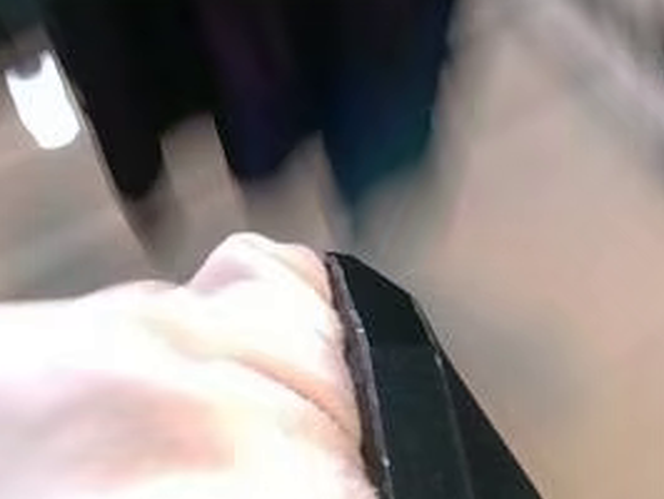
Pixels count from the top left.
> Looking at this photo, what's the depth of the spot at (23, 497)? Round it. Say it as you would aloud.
Seven centimetres.
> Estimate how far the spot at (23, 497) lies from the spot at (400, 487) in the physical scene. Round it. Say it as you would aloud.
Three centimetres.
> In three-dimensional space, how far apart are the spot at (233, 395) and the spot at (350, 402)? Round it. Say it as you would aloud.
One centimetre.
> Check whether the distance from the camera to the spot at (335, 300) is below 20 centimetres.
Yep.
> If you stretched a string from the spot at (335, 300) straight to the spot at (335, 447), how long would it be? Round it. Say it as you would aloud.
Two centimetres.
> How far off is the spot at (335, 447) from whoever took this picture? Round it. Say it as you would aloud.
Seven centimetres.
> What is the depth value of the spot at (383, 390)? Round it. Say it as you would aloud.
Eight centimetres.
